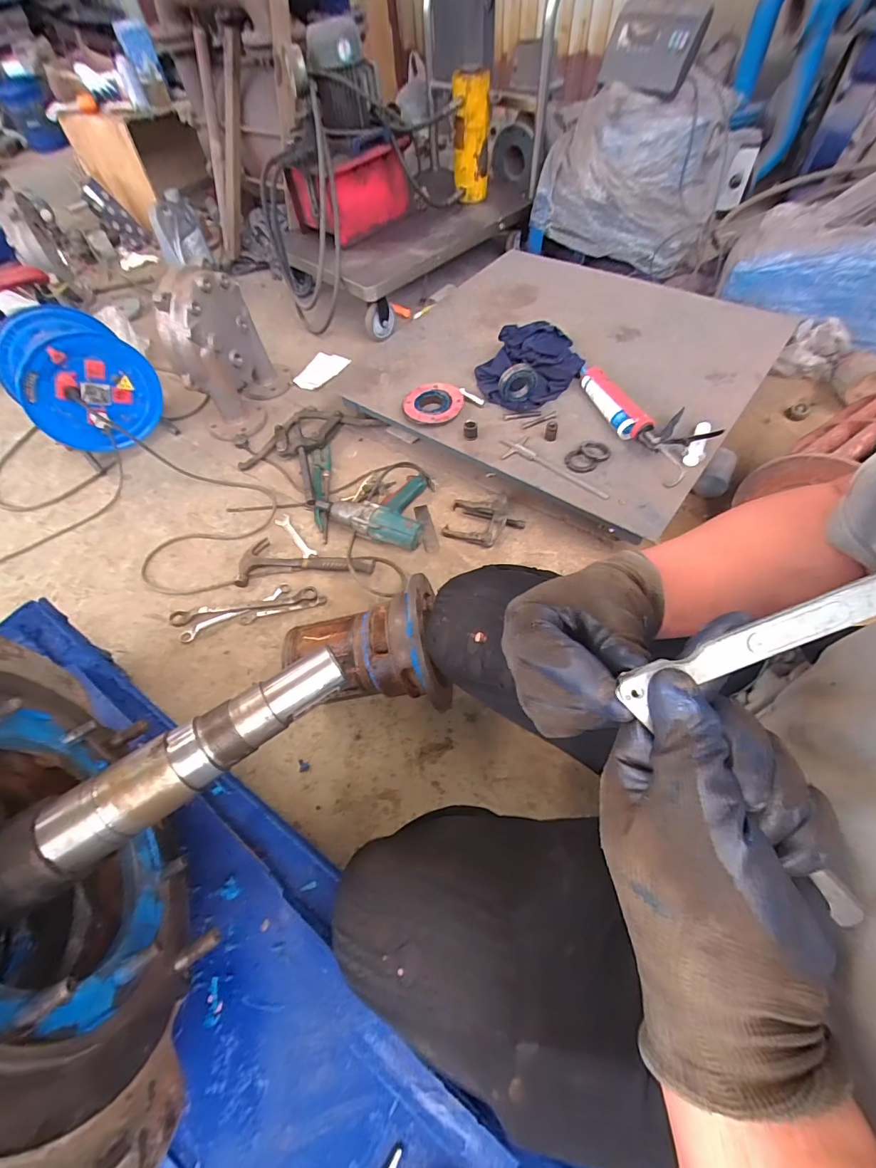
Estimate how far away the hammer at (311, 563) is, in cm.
103.1
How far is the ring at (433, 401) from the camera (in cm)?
113.7
